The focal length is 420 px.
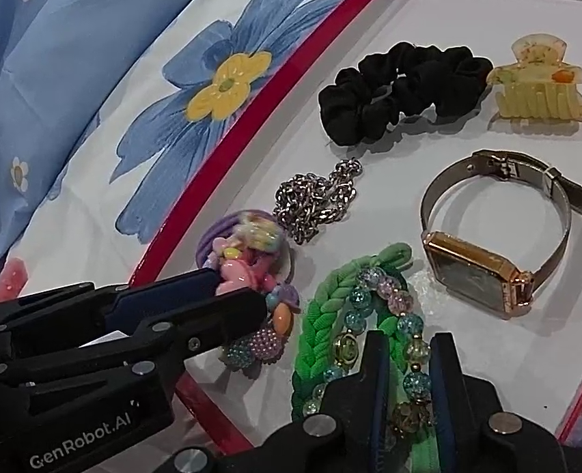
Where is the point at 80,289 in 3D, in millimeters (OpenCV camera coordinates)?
(-102, 24, 181)

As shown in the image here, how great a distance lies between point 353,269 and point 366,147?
0.074 metres

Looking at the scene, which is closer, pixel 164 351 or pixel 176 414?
pixel 164 351

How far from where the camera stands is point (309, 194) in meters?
0.204

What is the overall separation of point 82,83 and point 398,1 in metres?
0.403

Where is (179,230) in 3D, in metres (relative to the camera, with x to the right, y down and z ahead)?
(-0.064, -0.003, 0.235)

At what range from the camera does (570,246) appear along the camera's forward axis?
0.121 meters

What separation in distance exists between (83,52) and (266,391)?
19.26 inches

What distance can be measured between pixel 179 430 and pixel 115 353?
0.079 meters

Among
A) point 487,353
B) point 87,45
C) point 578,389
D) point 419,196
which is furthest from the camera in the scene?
point 87,45

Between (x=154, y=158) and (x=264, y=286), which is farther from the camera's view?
(x=154, y=158)

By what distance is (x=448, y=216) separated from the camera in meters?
0.155

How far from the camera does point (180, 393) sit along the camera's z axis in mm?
166

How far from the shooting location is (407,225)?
167mm

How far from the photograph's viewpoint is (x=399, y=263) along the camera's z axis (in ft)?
0.501

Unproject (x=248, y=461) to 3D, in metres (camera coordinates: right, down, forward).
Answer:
(-0.011, 0.045, 0.077)

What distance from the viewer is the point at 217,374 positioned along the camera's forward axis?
0.186 meters

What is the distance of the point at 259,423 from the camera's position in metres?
0.160

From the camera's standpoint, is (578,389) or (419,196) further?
(419,196)

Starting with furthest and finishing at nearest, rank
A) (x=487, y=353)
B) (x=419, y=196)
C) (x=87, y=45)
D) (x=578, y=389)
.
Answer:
(x=87, y=45)
(x=419, y=196)
(x=487, y=353)
(x=578, y=389)

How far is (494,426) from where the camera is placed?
70mm

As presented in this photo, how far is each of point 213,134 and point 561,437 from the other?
280 millimetres

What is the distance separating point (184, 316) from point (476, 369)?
10.1 centimetres
